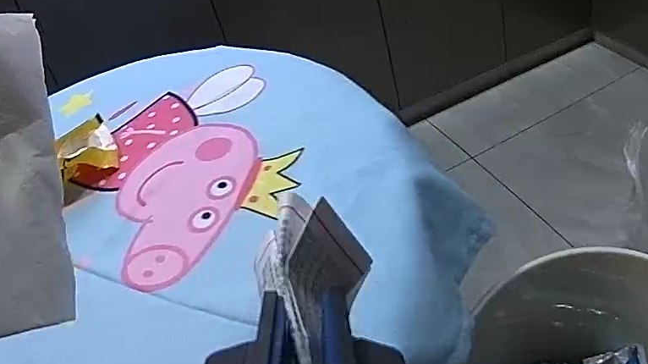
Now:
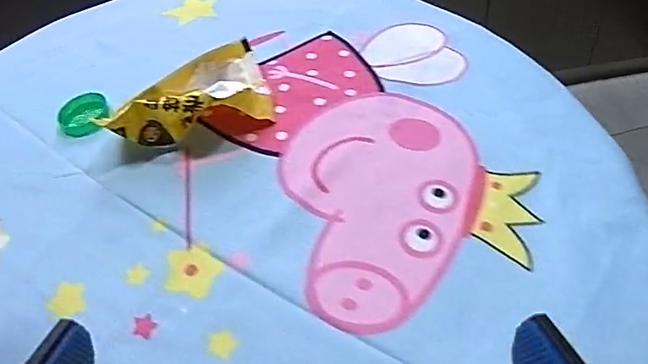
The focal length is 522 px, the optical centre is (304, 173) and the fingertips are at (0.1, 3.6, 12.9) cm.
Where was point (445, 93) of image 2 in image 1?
[243, 112]
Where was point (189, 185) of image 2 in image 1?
[61, 225]
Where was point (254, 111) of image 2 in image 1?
[101, 163]
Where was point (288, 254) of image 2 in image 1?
[115, 251]
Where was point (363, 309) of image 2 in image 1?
[156, 274]
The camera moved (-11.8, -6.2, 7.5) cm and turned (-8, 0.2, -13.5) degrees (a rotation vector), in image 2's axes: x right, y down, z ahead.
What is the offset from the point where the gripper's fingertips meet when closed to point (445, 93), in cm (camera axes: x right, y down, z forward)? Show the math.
In image 1: (243, 112)
Lens distortion: small
Without the rotation = (243, 112) rotated by (8, -0.2, 13.5) degrees = (265, 24)
Parallax in x = 265 − 445 = -180 px
Pixels from centre = 265 − 304 = -39 px
Depth = (focal length × move right − pixels from centre × move ahead) / parallax = (522 × (-11.8) − (-39) × 7.5) / (-180) = (-6159.6 − (-292.5)) / (-180) = -5867.1 / (-180) = 32.6 cm
Right of the camera ≈ 9.1 cm
Down from the camera ≈ -5.2 cm
From the fingertips = (right, down, depth) − fingertips = (9.1, -5.2, 32.6) − (0.1, 3.6, 12.9) = (9.0, -8.8, 19.7) cm
Would closing now pinch that exact spot? no
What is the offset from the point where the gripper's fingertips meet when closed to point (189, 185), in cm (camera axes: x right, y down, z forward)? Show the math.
In image 1: (61, 225)
Lens distortion: too large to triangulate
Depth by eye ≈ 28.1 cm
Right of the camera = (x − centre x) × depth / focal length = (189 − 304) × 28.1 / 522 = -6.2 cm
Down from the camera = (y − centre y) × depth / focal length = (185 − 173) × 28.1 / 522 = 0.6 cm
From the fingertips = (right, down, depth) − fingertips = (-6.2, 0.6, 28.1) − (0.1, 3.6, 12.9) = (-6.3, -3.0, 15.2) cm
Would closing now pinch that exact spot? no
